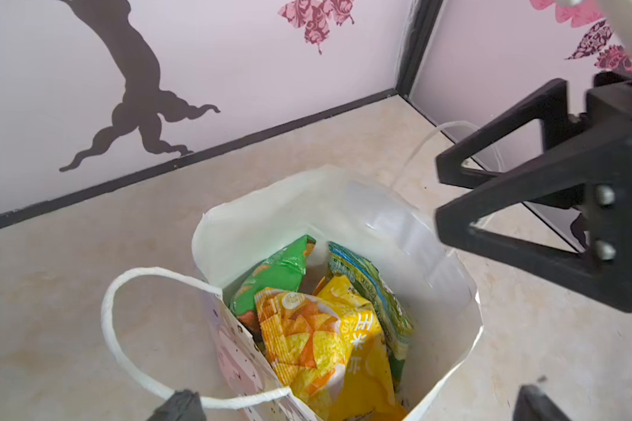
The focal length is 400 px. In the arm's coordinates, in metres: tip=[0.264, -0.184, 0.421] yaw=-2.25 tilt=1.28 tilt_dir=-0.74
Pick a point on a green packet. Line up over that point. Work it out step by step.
Green packet: at (348, 264)
Where the gripper would land: below the image
Offset right in the image: about 0.049 m
Offset up in the image: about 0.214 m
Image right, in the arm's axes = (cos(yaw), sin(yaw)) = (cos(-2.25), sin(-2.25)) = (-0.628, -0.778)
Image up, in the arm's axes = (-sin(yaw), cos(yaw)) = (0.778, -0.628)
Move = offset right * image right + offset up * image up = 0.049 * (-0.628, -0.778) + 0.214 * (0.778, -0.628) = (0.136, -0.173) m
Target = tip + move = (0.264, -0.184) + (0.136, -0.173) = (0.400, -0.357) m
Distance to move = sqrt(0.136^2 + (-0.173)^2) = 0.220 m
Lined up before moving (within 0.02 m)? 0.220 >= 0.02, so no
